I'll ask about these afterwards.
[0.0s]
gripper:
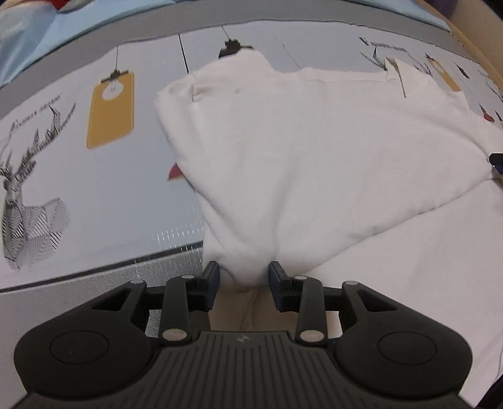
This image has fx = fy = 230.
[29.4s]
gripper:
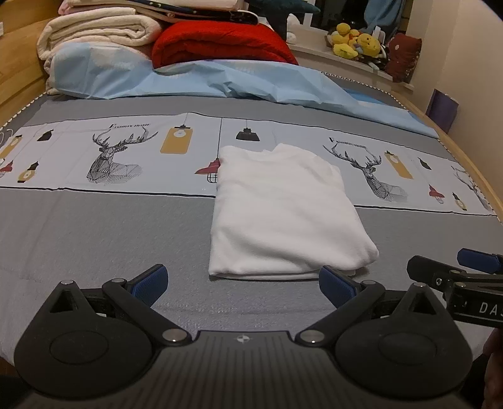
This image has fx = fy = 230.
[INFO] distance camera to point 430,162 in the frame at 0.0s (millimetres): 209
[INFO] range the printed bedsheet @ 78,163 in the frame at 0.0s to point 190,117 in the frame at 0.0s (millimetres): 125
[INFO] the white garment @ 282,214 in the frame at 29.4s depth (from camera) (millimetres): 321
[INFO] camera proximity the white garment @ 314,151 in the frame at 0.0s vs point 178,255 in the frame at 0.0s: point 178,255 in the frame at 0.0s
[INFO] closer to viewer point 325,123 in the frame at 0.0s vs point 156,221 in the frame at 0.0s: point 156,221 in the frame at 0.0s
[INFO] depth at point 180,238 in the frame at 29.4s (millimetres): 331
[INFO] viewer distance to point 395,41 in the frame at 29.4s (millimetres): 1050
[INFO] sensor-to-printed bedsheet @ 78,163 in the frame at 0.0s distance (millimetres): 192
